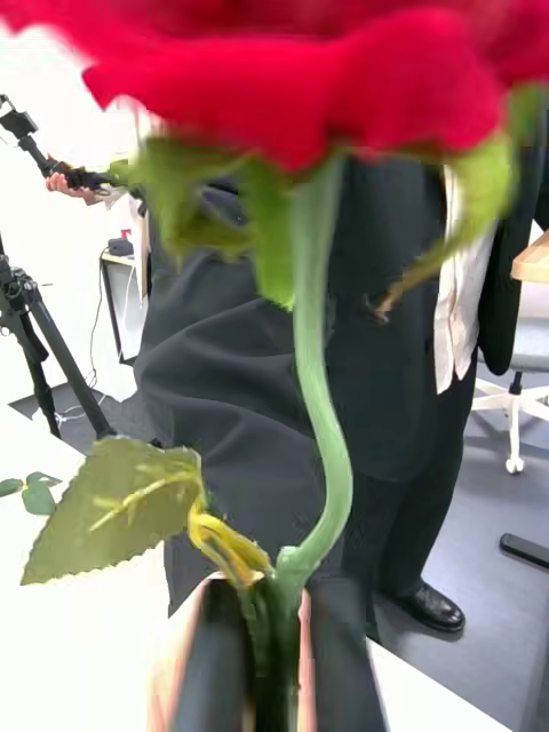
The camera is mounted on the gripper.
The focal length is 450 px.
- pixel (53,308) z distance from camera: 7.9 feet.
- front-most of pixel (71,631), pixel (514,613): Pixel (71,631).
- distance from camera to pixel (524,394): 6.6 feet.
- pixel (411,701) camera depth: 1.3 feet.
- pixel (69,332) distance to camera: 8.2 feet.
